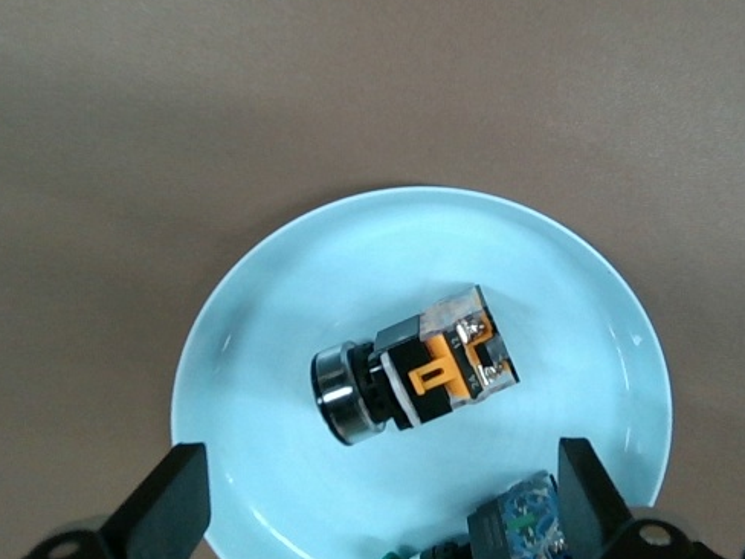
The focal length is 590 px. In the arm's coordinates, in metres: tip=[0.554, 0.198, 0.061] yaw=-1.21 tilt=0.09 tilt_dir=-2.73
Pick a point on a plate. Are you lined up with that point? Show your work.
Plate: pixel (309, 507)
Going straight down, the gripper lands at: (393, 398)
Offset right in the image: about -0.038 m
Offset up in the image: about -0.065 m
Image right, in the arm's axes = (cos(yaw), sin(yaw)) = (cos(-1.21), sin(-1.21)) = (0.353, -0.936)
Image up, in the arm's axes = (-sin(yaw), cos(yaw)) = (0.936, 0.353)
Move = offset right * image right + offset up * image up = -0.038 * (0.353, -0.936) + (-0.065) * (0.936, 0.353) = (-0.074, 0.013) m
Target = tip + move = (0.554, 0.198) + (-0.074, 0.013) = (0.480, 0.211) m
Distance to move = sqrt((-0.074)^2 + 0.013^2) = 0.075 m
Lined up (within 0.02 m)? 0.075 >= 0.02, so no
